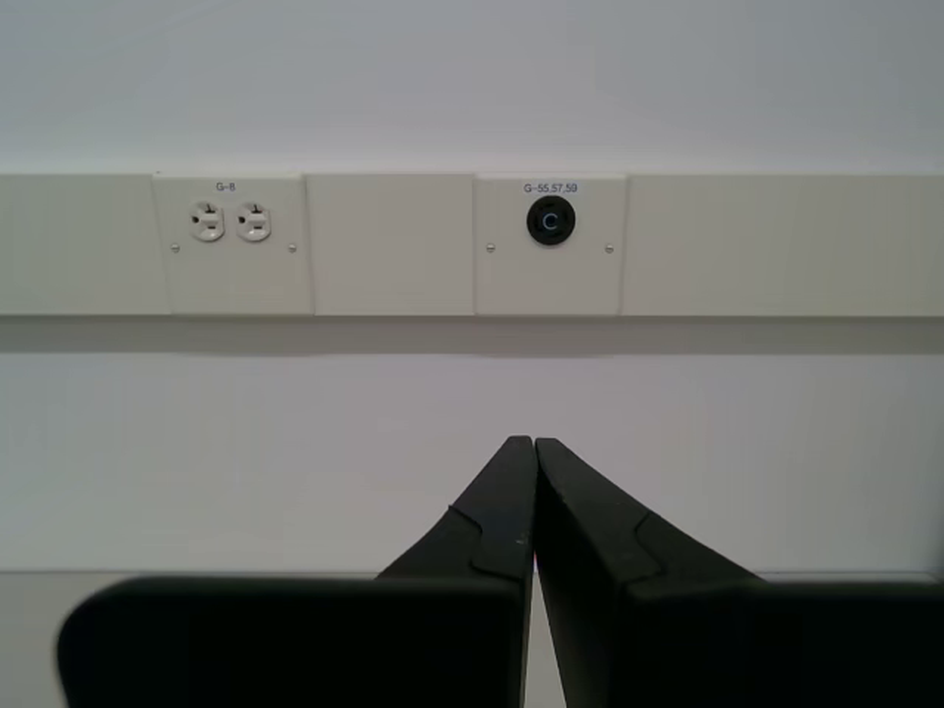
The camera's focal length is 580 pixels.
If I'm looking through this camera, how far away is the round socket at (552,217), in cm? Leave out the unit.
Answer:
47.0
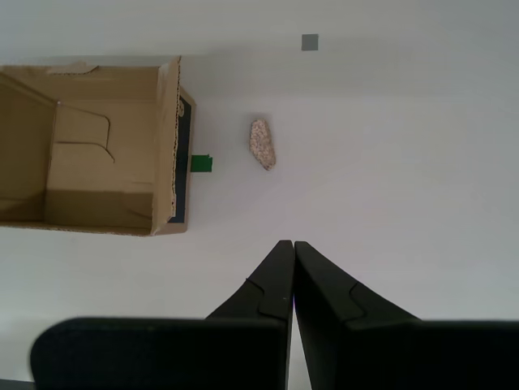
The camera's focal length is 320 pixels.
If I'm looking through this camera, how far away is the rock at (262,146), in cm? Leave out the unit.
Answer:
42.1
